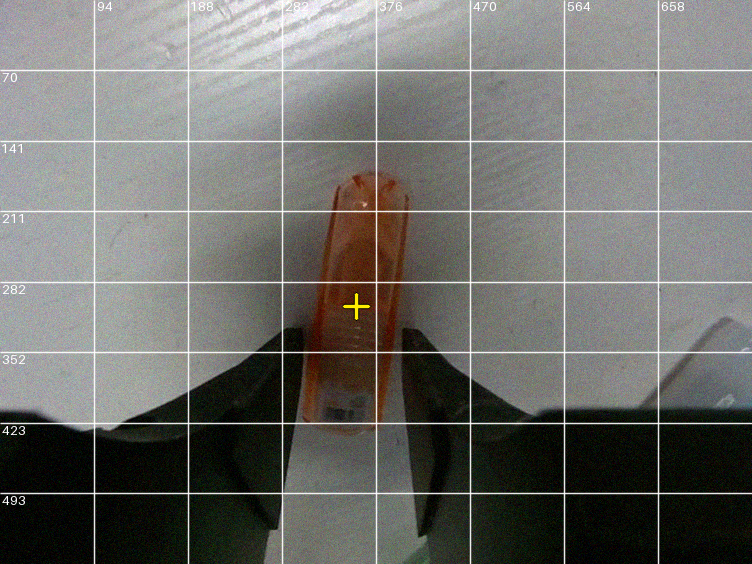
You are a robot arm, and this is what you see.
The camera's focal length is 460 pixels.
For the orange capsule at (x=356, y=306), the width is 2.4 centimetres.
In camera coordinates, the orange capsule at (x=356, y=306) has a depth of 13.5 centimetres.
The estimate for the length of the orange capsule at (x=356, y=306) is 8.1 centimetres.
